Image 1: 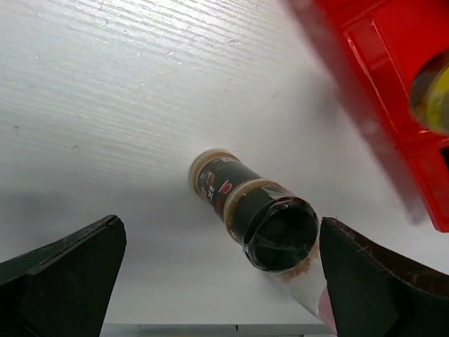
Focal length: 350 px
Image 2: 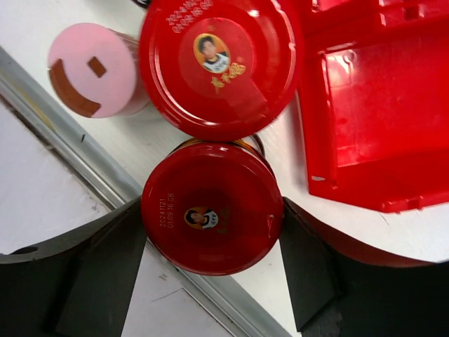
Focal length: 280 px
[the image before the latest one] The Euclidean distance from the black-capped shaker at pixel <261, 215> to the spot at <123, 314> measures 172 mm.
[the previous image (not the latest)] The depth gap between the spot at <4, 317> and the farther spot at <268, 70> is 182 mm.
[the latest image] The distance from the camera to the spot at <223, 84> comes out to 111 mm.
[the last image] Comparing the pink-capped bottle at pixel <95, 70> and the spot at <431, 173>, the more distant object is the spot at <431, 173>.
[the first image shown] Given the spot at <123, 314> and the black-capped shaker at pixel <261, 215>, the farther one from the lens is the spot at <123, 314>.
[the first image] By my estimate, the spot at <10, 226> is 226 mm from the camera.
